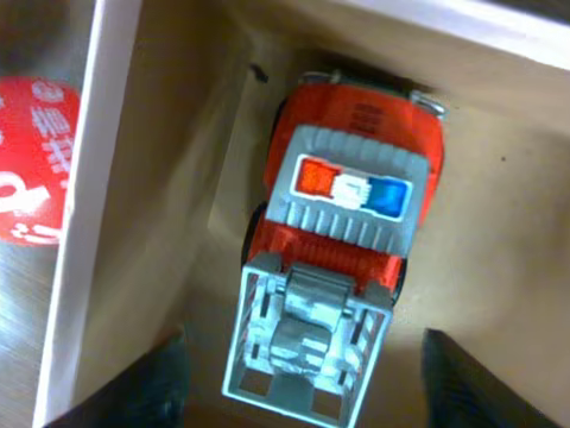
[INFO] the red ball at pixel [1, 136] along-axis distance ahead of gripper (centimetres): 5
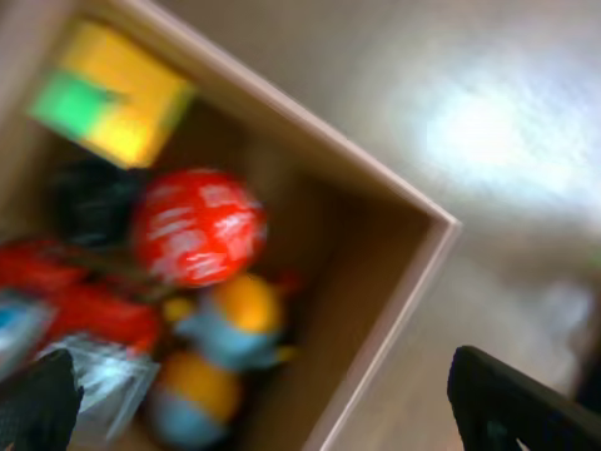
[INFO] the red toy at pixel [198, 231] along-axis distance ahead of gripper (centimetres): 10
